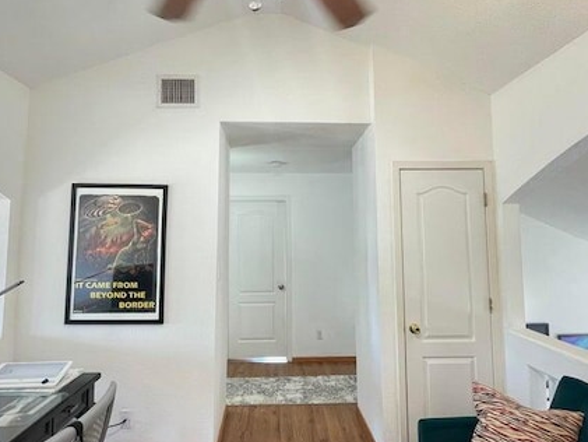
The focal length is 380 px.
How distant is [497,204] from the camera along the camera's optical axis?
265 cm

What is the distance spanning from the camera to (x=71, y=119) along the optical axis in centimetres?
262

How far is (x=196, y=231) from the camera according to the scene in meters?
2.65

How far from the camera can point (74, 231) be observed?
2.56m

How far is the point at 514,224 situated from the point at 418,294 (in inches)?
31.9

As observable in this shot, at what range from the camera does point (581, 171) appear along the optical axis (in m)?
2.72

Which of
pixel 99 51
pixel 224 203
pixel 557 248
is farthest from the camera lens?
pixel 557 248

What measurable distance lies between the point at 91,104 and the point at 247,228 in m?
2.69

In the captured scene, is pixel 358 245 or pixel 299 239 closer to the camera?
pixel 358 245

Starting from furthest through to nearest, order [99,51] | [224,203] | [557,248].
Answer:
[557,248], [224,203], [99,51]

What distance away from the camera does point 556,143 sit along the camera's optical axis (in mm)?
2133

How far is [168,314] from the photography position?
2596 millimetres

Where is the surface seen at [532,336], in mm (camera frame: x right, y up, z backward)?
(1444, -695, -2375)

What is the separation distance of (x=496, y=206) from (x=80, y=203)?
2841 millimetres

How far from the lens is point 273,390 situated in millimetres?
3912

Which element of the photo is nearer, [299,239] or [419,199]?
[419,199]

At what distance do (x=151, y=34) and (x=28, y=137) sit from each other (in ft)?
3.62

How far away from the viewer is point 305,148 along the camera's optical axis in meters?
3.57

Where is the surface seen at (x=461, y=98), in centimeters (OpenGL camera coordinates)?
(119, 87, -272)

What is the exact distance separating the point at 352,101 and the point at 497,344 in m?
1.93

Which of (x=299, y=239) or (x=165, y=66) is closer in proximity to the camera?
(x=165, y=66)

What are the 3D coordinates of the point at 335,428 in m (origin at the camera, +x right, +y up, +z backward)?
(0.33, -1.66, -3.13)

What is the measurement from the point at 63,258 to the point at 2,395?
103 cm
